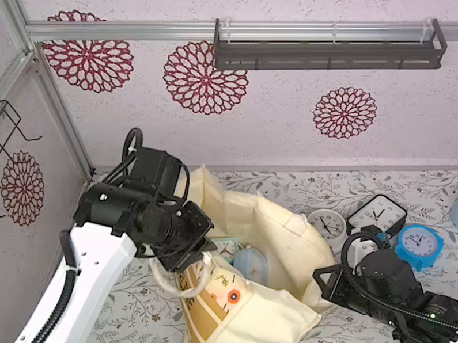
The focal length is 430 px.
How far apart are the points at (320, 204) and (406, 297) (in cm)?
58.6
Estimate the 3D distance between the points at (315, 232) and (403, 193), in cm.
48.8
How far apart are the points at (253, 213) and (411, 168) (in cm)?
61.6
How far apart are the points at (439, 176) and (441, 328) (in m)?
0.75
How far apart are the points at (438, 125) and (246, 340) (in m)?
0.79
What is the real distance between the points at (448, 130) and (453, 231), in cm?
28.4
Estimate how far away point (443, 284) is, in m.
1.00
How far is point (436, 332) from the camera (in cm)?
55.6
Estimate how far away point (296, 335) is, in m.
0.71
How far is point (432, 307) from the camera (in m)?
0.59
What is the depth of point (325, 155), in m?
1.26
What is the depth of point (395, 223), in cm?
107.3
